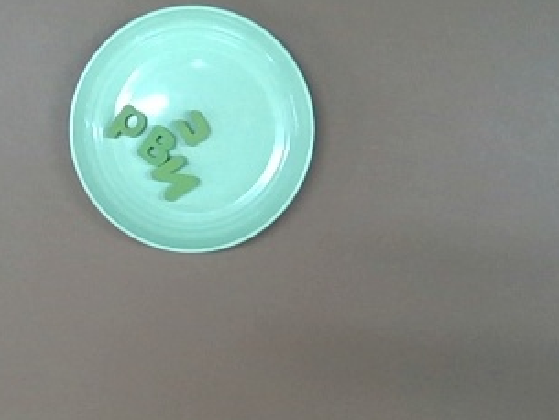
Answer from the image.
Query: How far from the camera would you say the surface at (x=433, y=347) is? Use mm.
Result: ~636 mm
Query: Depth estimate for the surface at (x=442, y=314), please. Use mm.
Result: ~634 mm
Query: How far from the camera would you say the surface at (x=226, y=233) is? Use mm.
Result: ~593 mm
